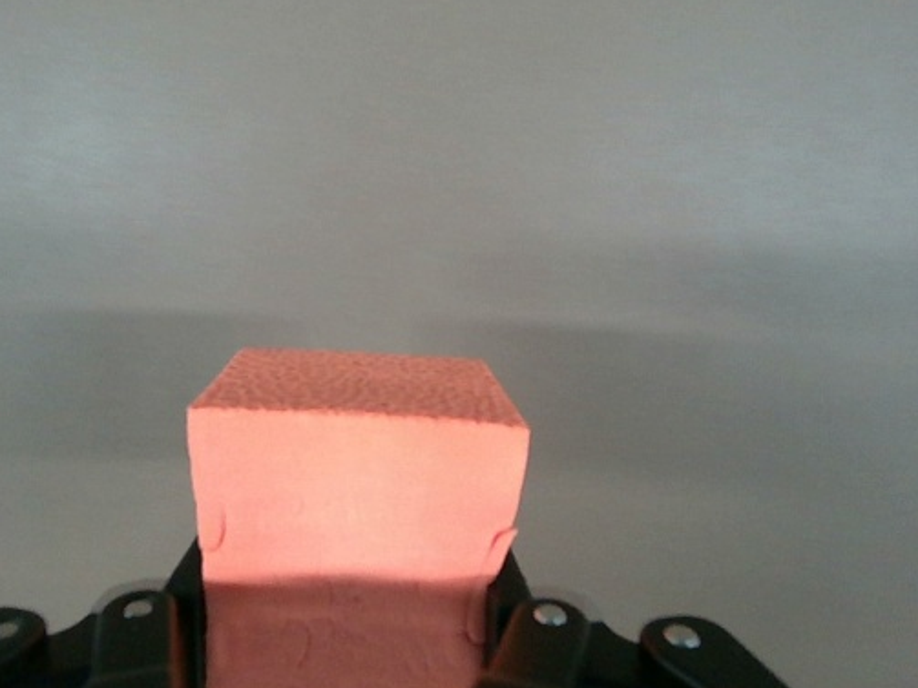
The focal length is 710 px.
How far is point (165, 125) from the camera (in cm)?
32.3
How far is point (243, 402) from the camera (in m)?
0.12
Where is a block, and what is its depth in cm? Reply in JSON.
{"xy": [360, 477], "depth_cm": 11.6}
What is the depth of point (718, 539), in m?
0.35
